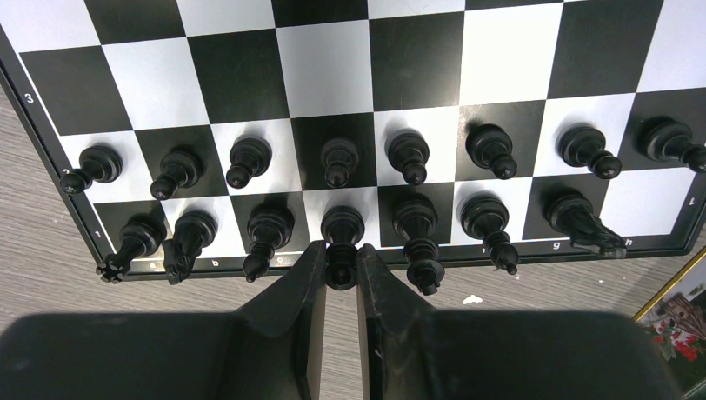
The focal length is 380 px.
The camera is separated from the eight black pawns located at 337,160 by 0.142 metres.
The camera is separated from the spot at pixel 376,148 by 0.148 metres.
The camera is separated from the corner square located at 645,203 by 0.159 metres.
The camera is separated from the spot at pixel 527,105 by 0.139 metres.
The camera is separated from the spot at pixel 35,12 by 0.126 metres.
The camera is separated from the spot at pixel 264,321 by 0.071 metres.
